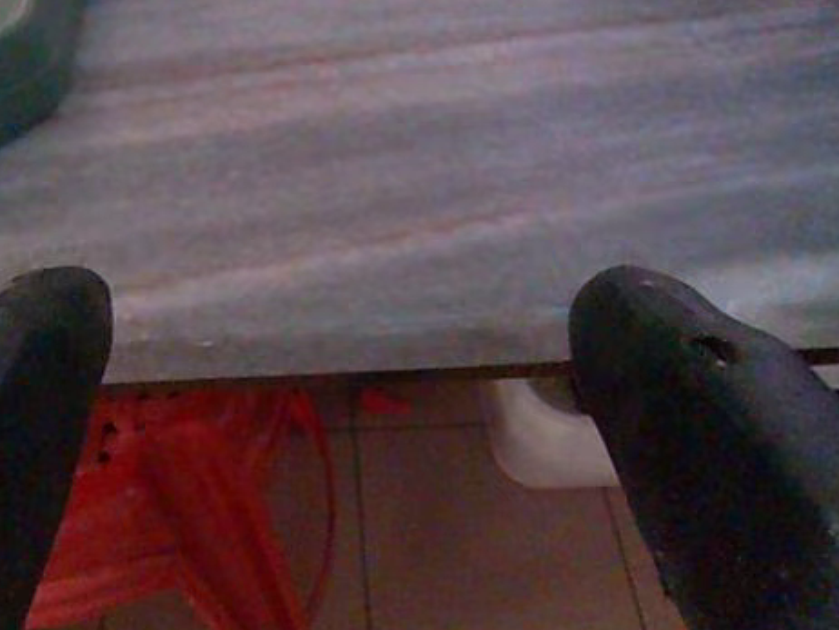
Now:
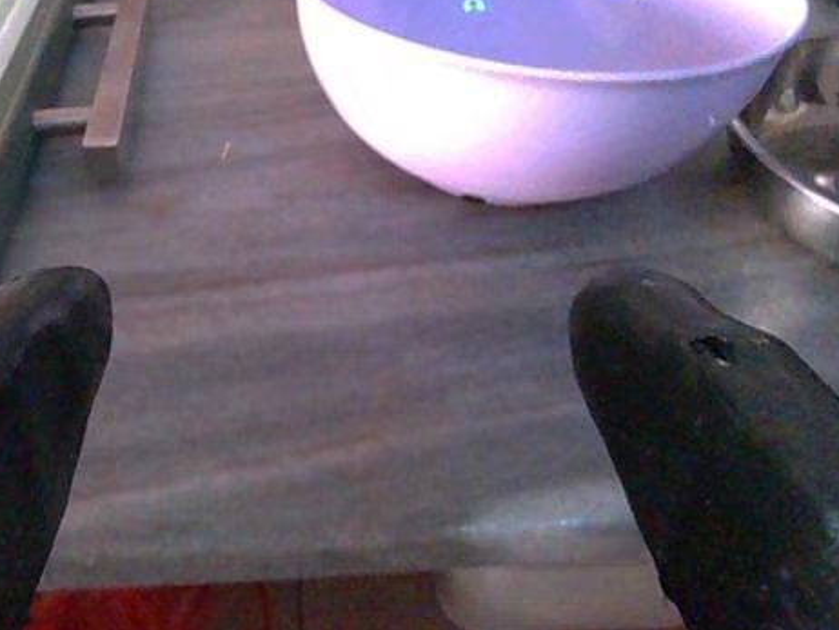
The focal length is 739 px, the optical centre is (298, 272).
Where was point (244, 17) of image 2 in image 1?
out of view
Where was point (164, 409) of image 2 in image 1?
[275, 185]
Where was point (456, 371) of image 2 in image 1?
[614, 143]
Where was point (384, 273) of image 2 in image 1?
[517, 43]
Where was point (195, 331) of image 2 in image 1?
[302, 106]
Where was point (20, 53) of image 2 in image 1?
out of view
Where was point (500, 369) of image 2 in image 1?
[666, 140]
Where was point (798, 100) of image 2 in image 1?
out of view
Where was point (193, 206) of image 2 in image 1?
out of view
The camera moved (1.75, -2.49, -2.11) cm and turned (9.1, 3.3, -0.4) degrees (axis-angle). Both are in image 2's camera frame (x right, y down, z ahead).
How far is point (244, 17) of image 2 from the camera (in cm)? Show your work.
Same point in image 1: out of view, so can't triangulate
Depth by eye ≈ 32.0 cm
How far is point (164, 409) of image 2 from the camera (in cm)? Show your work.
Same point in image 1: (275, 185)
Lens distortion: small
Without the rotation = (275, 185) rotated by (-9.1, -3.3, 0.4) degrees = (233, 302)
Parallax in y = 302 - 409 = -107 px
Pixels from centre = 302 - 272 = 30 px
Depth = (focal length × move down - pixels from centre × move ahead) / parallax = (739 × (-2.49) - 30 × (-2.11)) / (-107) = (-1840.11 - (-63.3)) / (-107) = -1776.81 / (-107) = 16.6 cm
